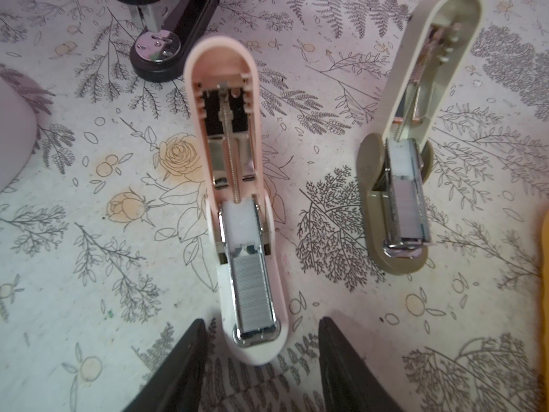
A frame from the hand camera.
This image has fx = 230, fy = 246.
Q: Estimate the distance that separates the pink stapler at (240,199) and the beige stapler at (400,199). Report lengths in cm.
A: 7.6 cm
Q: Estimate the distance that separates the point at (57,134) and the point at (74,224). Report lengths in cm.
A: 5.6 cm
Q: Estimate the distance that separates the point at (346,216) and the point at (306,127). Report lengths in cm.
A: 5.8 cm
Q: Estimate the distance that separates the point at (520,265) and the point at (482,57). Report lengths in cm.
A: 15.7 cm
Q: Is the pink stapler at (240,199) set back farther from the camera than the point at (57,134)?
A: no
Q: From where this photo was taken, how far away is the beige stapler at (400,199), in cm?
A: 11.4 cm
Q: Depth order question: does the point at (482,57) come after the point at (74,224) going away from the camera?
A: yes
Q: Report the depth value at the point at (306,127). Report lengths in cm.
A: 14.6 cm
